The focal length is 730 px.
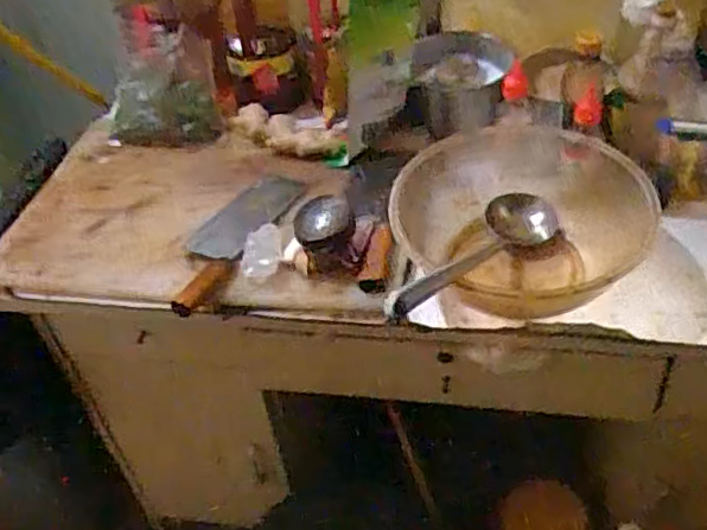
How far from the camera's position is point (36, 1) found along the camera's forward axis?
3.890 feet

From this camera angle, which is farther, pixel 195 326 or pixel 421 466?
pixel 421 466

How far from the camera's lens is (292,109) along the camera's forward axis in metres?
1.157

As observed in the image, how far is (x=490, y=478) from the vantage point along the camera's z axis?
1.201 m

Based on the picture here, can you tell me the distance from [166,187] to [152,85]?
179 mm

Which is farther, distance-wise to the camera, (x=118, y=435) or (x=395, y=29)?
(x=118, y=435)

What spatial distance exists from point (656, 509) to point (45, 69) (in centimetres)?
122.3

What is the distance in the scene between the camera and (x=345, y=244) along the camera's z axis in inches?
33.61

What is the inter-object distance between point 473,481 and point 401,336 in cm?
45.3

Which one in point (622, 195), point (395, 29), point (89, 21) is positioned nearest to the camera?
point (622, 195)

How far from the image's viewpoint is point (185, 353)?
1.040 metres

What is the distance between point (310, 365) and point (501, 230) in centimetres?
30.5

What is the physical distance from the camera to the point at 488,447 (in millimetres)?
1180

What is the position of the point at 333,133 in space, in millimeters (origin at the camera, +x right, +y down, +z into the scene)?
(-28, -193, 1068)

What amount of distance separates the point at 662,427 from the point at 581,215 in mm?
286

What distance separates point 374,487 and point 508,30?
812 millimetres

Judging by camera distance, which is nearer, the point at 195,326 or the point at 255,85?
the point at 195,326

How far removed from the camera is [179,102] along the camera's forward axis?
1.113 meters

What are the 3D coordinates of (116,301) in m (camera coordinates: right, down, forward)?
(-0.292, 0.045, 0.920)

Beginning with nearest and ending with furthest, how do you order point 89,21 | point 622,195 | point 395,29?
1. point 622,195
2. point 395,29
3. point 89,21

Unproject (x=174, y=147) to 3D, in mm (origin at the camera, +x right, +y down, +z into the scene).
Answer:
(-273, -180, 1127)

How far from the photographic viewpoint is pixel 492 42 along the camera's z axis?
1.144 metres

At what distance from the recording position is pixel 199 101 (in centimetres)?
111.0
